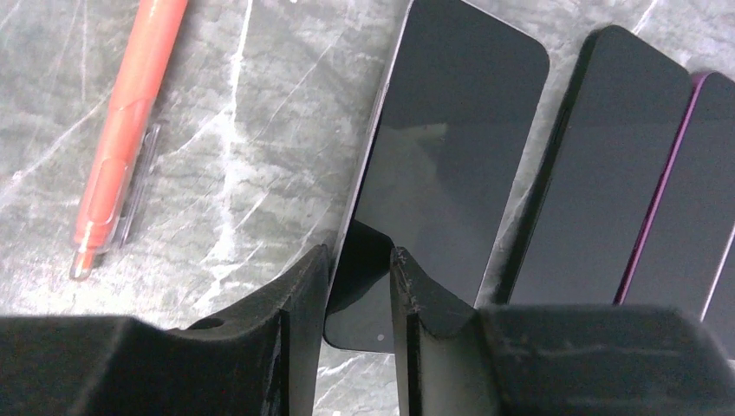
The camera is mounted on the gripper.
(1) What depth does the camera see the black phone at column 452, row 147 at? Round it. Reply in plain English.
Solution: The picture puts the black phone at column 452, row 147 at a depth of 6 in.
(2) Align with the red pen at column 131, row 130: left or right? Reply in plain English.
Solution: With respect to the fingers, the red pen at column 131, row 130 is located on the left.
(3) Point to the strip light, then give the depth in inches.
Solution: I'd need a view that shows the strip light, and this one doesn't.
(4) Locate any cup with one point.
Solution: I can't see the cup here.
